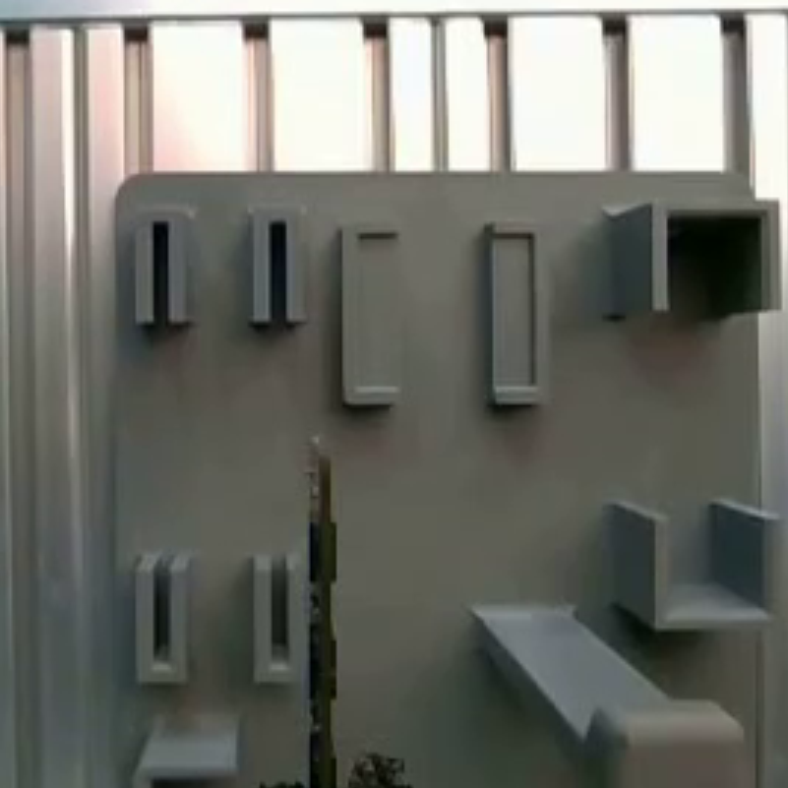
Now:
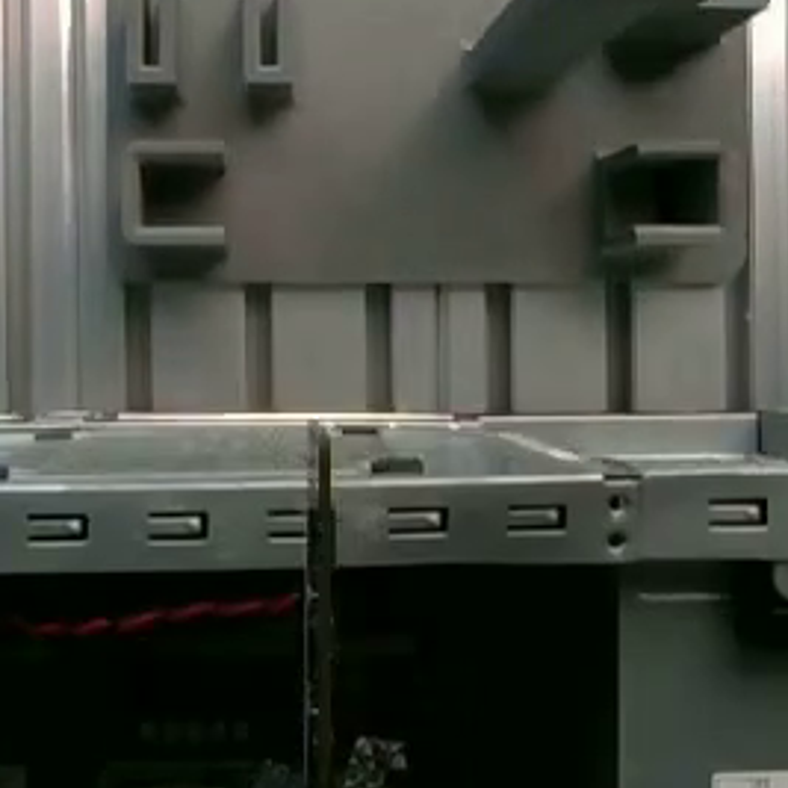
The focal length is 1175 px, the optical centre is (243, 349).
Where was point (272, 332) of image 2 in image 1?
out of view
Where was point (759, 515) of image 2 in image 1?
out of view
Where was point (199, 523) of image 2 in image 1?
out of view
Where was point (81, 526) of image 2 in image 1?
out of view
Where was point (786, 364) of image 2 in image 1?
out of view
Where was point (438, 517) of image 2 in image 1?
out of view
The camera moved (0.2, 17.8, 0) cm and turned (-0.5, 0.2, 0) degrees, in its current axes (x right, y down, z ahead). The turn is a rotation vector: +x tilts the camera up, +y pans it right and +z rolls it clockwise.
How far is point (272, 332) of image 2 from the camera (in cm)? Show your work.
In image 1: out of view, so can't triangulate
Depth ≈ 38.4 cm
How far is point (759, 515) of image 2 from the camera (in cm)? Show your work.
In image 1: out of view, so can't triangulate
Depth ≈ 21.7 cm
